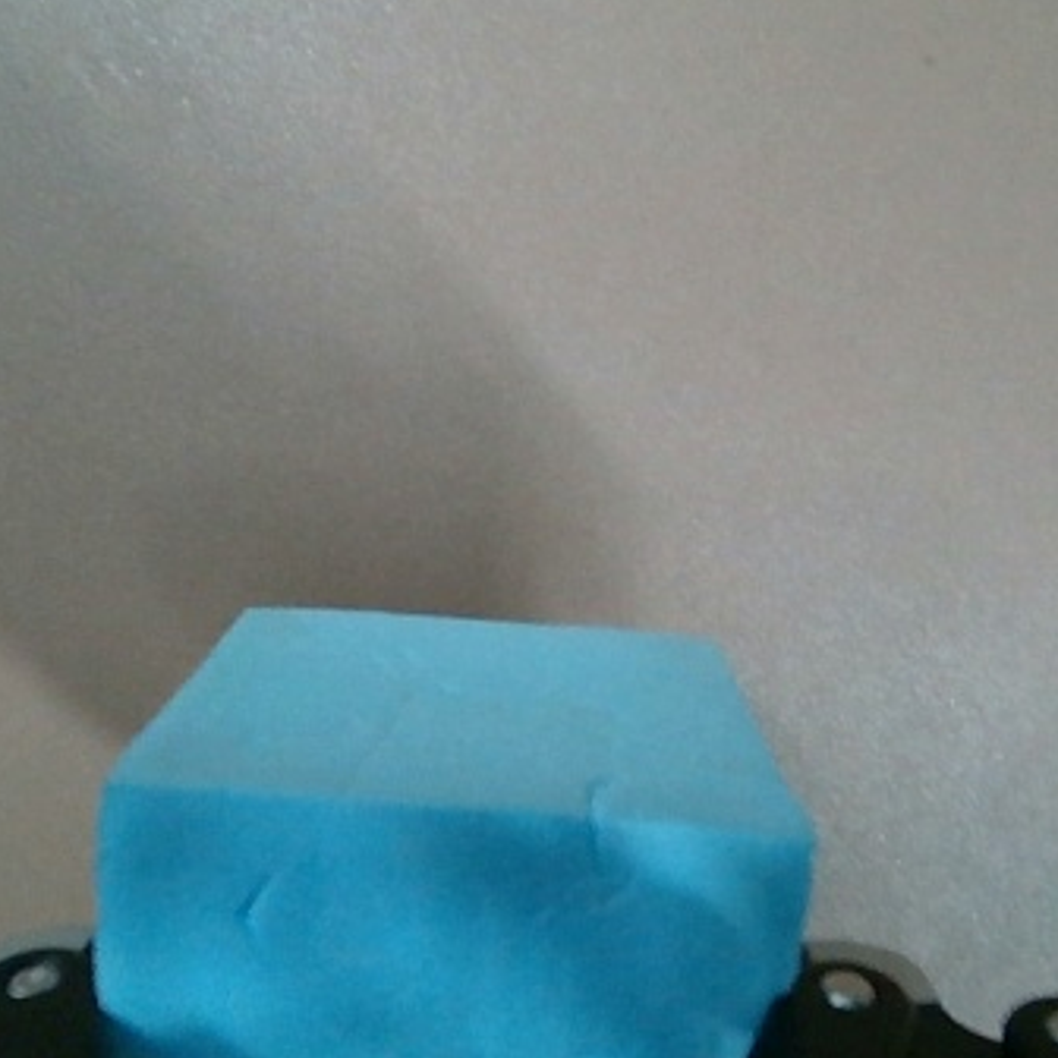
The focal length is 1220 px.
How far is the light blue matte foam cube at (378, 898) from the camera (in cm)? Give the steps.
Real span ≈ 6.1 cm
Opposite edges: (102, 898), (807, 898)
Span in the image = 807 − 102 = 705 px
Distance from the camera = focal length × real span / span in the image = 1220 × 6.1 / 705 = 10.6 cm
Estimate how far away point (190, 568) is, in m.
0.200
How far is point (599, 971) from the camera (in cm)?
10.4
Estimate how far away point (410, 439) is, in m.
0.200
